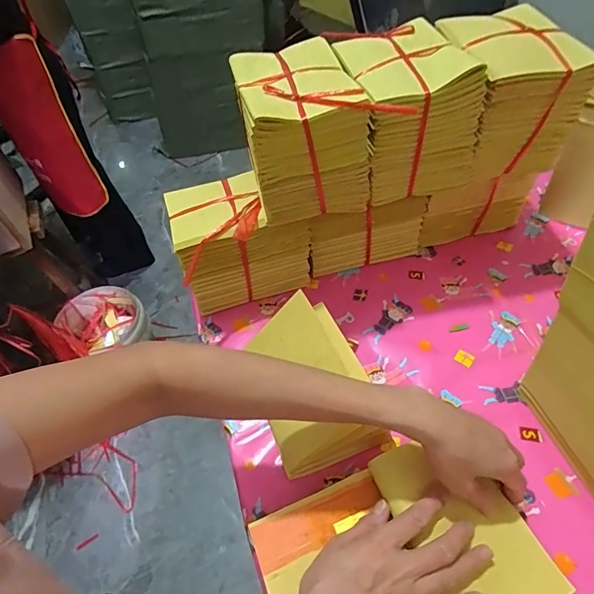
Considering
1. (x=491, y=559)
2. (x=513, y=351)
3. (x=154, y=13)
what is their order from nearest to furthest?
(x=491, y=559)
(x=513, y=351)
(x=154, y=13)

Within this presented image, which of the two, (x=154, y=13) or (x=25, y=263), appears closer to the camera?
(x=25, y=263)

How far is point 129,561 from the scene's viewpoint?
1055mm

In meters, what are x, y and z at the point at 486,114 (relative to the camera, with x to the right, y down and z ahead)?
(0.200, -0.192, 0.447)

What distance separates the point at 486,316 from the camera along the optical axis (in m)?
0.56

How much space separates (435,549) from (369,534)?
5.4 cm

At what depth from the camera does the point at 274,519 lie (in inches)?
16.07

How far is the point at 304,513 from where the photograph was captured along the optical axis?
1.344 feet

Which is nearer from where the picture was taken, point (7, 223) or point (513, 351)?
point (513, 351)

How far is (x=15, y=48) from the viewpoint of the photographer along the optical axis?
41.42 inches

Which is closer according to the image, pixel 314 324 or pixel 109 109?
pixel 314 324

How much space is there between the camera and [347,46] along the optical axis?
1.633ft

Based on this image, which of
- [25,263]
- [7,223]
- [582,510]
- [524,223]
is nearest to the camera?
[582,510]

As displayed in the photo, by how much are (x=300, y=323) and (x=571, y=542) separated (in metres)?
0.33

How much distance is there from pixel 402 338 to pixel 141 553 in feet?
3.12

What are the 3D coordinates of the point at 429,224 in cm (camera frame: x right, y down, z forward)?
(18.5, -10.1, 59.5)

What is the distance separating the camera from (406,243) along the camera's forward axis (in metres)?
0.61

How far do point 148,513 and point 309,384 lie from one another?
100.9 cm

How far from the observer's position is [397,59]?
44.9 centimetres

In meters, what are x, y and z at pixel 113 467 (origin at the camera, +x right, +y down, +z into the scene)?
(-0.522, 0.485, 1.205)

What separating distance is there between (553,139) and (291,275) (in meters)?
0.35

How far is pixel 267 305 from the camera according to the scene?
58.7cm

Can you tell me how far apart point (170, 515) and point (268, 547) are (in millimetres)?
862
